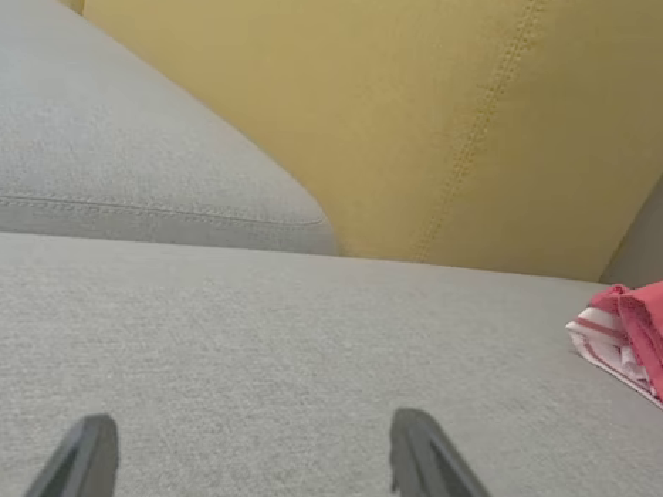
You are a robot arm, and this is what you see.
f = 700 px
Which one is more in the foreground, the surface at x=202, y=477 or the surface at x=649, y=90?
Going with the surface at x=202, y=477.
How far does the surface at x=202, y=477 sit from the surface at x=3, y=56?
Around 62 cm.
From the camera's point of view, which is nearer: the surface at x=598, y=466 or the surface at x=226, y=428?
The surface at x=226, y=428, by the look of it.
Which one is more in the foreground, the surface at x=3, y=56 or the surface at x=257, y=138?
That would be the surface at x=3, y=56.
Range to the surface at x=294, y=325?
It's roughly 31 cm from the lens.
How far is the surface at x=294, y=325 from the surface at x=257, y=138?
Around 60 cm.
